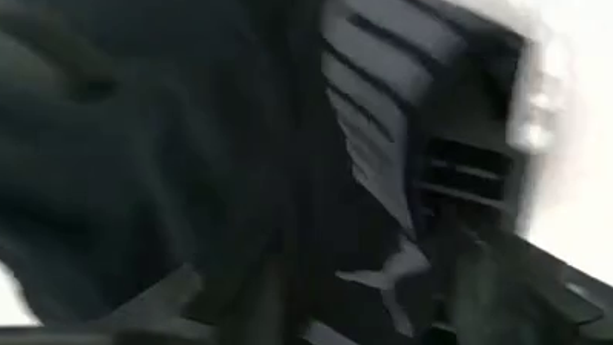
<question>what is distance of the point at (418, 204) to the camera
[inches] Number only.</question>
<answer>5.5</answer>
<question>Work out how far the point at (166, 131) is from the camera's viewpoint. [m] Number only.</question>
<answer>0.186</answer>
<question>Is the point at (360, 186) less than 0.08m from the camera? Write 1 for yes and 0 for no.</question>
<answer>0</answer>
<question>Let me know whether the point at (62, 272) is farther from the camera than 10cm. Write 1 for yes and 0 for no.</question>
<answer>1</answer>
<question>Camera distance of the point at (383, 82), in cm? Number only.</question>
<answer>13.4</answer>
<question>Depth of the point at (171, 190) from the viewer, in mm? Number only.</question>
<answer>191</answer>
